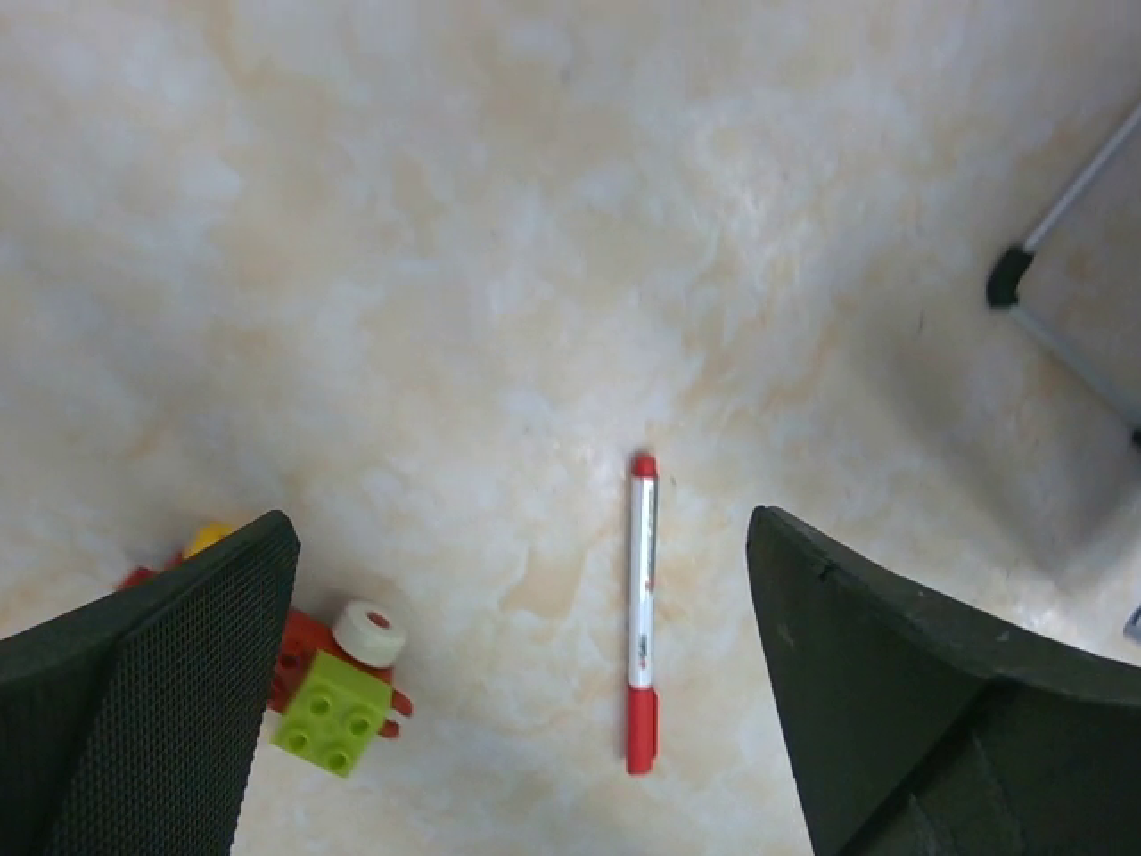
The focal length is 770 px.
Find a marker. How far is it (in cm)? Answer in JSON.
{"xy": [644, 464], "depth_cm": 31.4}
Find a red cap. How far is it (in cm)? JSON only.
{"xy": [639, 696], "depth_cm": 33.3}
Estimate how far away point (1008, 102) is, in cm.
30.4
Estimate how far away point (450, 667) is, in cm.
32.8
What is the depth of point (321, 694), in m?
0.27
